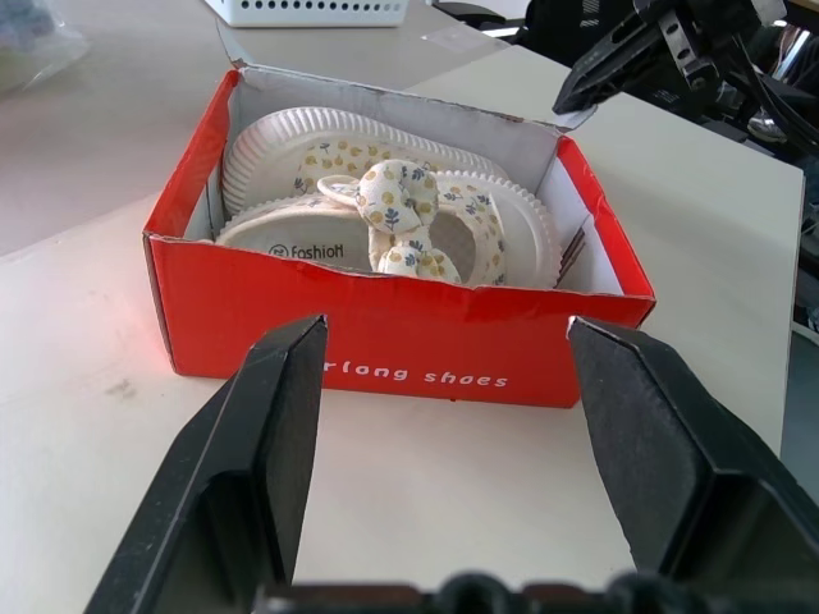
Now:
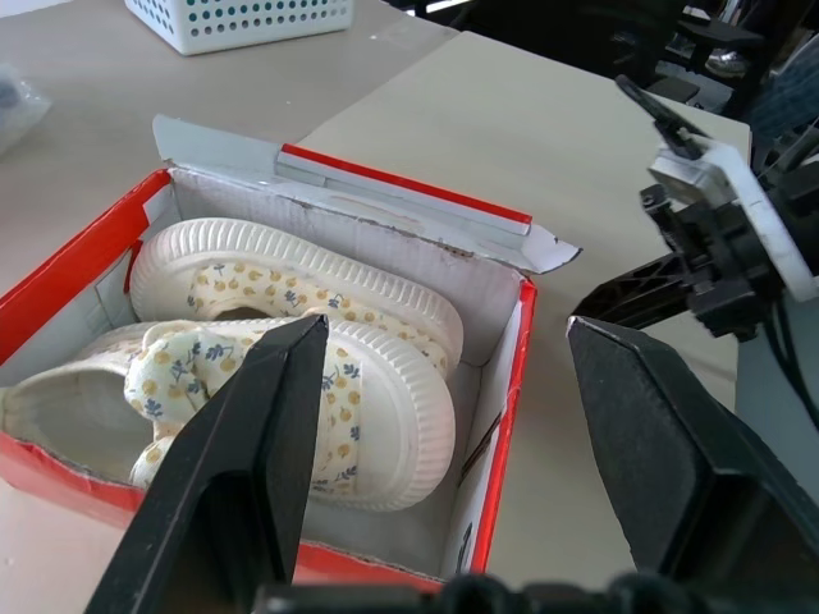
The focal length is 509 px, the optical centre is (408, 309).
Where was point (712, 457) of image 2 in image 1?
on the gripper
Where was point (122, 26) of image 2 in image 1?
out of view
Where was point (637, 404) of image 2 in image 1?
on the gripper
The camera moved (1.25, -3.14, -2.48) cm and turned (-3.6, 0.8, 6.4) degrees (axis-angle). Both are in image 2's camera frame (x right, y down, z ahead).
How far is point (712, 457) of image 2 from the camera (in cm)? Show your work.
Match in image 1: it moves with the camera, so can't triangulate
Depth by eye ≈ 6.1 cm
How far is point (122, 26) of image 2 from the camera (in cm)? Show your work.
Match in image 1: out of view, so can't triangulate
Depth by eye ≈ 50.1 cm
